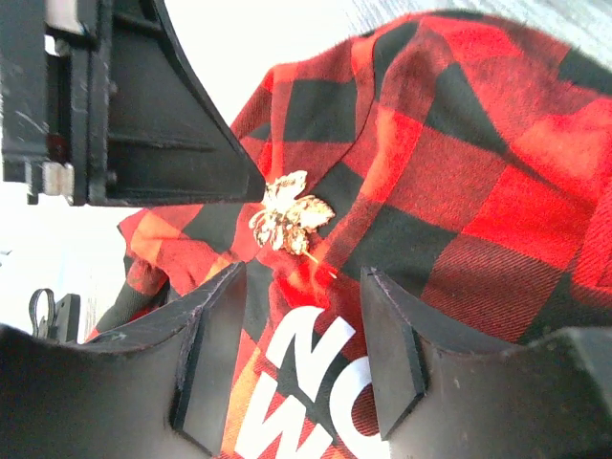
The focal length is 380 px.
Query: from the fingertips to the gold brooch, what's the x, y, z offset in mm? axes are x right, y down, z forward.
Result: (-8, -21, 41)
